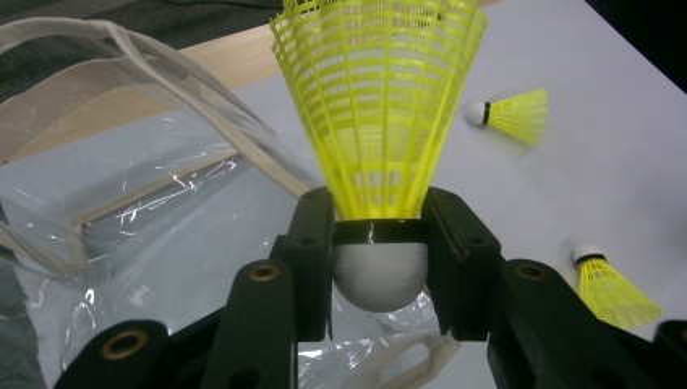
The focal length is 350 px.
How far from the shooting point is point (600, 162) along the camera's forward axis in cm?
42.7

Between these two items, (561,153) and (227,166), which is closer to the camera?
(227,166)

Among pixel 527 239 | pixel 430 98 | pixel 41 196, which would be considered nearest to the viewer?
pixel 430 98

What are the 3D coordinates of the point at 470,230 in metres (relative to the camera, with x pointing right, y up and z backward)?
(0.029, -0.009, -0.080)

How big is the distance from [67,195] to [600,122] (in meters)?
0.612

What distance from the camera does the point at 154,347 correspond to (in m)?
0.056

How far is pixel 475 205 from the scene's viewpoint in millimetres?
379

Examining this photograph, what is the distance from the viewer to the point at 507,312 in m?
0.066

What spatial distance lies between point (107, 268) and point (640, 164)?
59.8cm

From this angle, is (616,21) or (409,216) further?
(616,21)

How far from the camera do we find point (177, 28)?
128.5 cm

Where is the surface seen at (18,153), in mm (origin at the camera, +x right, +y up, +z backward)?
(-306, 38, -328)

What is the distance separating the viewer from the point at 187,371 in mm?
62

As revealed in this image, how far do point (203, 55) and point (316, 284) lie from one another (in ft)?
1.444

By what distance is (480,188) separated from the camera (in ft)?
1.274

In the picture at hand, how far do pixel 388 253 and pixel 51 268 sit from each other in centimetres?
27.5

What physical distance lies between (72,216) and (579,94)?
603 mm

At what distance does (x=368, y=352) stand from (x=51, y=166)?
34.2 centimetres

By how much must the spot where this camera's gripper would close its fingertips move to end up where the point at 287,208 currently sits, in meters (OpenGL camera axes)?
(-0.065, -0.008, -0.234)

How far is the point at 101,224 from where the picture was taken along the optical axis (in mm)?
313

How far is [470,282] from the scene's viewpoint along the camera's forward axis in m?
0.075

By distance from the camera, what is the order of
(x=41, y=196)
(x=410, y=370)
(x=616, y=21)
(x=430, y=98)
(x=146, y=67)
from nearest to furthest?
1. (x=430, y=98)
2. (x=146, y=67)
3. (x=410, y=370)
4. (x=41, y=196)
5. (x=616, y=21)

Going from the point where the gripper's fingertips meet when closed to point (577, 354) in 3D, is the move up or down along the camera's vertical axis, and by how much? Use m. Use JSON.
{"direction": "down", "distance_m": 0.017}

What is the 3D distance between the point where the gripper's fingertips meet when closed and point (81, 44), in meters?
0.226

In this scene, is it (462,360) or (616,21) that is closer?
(462,360)

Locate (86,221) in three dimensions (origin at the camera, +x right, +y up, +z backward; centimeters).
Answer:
(-22.9, -2.5, -31.2)

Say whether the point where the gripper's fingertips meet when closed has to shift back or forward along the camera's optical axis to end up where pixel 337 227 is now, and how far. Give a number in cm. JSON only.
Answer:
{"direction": "back", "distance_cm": 2.1}
